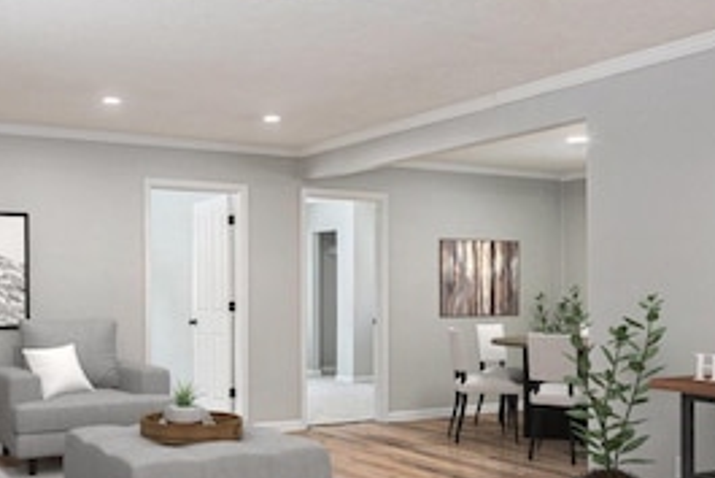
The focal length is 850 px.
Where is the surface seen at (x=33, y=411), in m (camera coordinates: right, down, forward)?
(-2.10, 1.13, 5.23)

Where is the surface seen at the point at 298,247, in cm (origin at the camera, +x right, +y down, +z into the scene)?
(-55, 8, 757)

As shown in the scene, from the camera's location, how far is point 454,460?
6.36m

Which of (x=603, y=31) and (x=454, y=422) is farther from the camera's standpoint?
(x=454, y=422)

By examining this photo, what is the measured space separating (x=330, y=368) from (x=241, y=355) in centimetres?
491

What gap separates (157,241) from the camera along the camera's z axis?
9138 millimetres

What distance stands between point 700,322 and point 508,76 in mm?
1693

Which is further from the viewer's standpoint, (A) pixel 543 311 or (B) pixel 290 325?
(A) pixel 543 311

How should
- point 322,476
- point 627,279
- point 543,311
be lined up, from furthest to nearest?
point 543,311
point 627,279
point 322,476

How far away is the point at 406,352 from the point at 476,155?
1939 mm

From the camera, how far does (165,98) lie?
17.6 feet

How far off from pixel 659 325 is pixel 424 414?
399 centimetres

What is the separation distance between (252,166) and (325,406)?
2934 millimetres

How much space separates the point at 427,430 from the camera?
767cm

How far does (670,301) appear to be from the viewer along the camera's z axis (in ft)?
15.4

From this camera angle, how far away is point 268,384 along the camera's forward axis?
7.37 meters

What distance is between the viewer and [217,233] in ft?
24.6

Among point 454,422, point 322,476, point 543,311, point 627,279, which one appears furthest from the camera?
point 543,311

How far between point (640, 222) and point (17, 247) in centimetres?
417

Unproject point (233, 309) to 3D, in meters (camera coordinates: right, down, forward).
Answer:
(-1.09, 0.61, 7.31)

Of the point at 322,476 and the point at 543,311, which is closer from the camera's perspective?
the point at 322,476

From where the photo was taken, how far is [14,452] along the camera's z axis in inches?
208

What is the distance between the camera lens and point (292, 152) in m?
7.52
